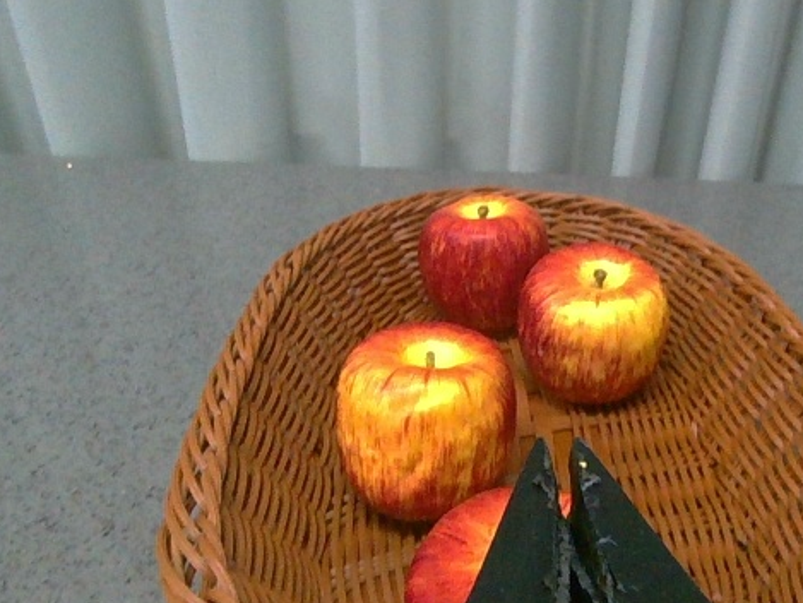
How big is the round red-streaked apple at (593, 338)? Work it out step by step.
Real span: about 7.7 cm
Edges: (593, 242), (593, 403)
Span in the image = 403 - 242 = 161 px
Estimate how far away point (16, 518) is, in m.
0.276
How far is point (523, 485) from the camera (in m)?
0.084
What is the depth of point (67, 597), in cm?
24.7
